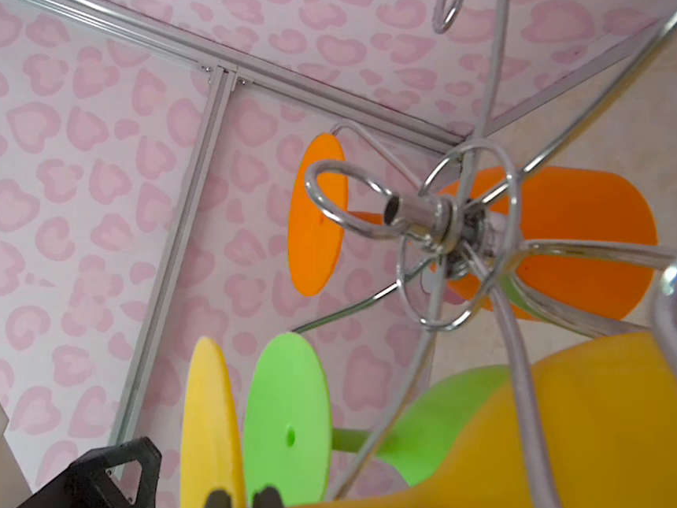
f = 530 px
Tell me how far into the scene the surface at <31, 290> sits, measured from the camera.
67 cm from the camera.
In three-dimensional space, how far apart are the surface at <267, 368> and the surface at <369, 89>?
65 cm
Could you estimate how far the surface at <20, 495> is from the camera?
Estimated at 30 cm.
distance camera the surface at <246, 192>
The surface at <246, 192> sits about 80 cm away.
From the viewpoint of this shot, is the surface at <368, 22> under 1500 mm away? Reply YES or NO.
YES
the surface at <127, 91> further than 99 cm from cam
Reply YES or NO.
NO
